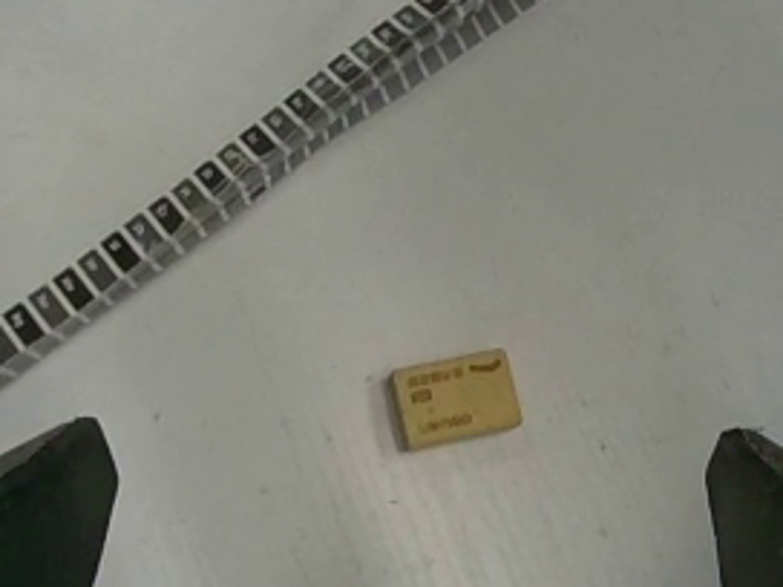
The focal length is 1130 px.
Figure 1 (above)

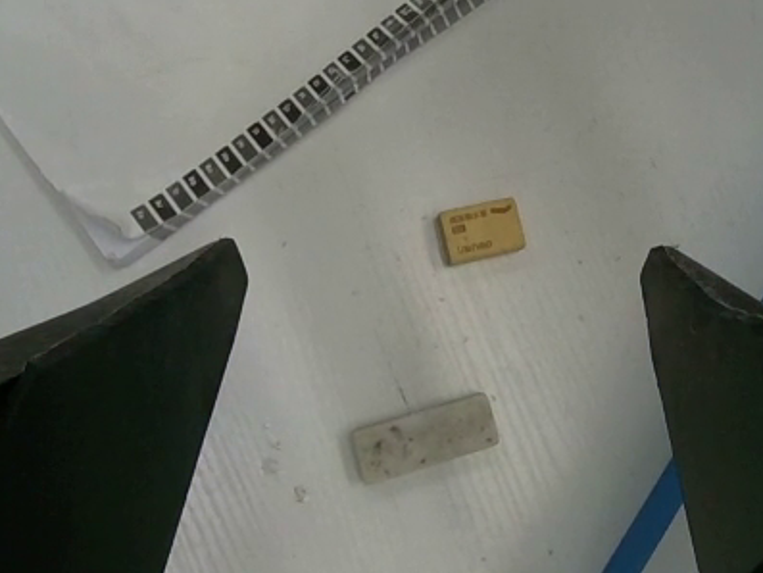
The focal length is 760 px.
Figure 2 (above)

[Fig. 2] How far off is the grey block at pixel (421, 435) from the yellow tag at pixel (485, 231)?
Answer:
Going straight from the yellow tag at pixel (485, 231) to the grey block at pixel (421, 435) covers 8.3 centimeters.
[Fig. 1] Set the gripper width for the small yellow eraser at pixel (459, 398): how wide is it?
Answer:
The width across the small yellow eraser at pixel (459, 398) works out to 2.3 centimeters.
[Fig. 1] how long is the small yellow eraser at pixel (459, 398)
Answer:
The actual length of the small yellow eraser at pixel (459, 398) is close to 3.5 centimeters.
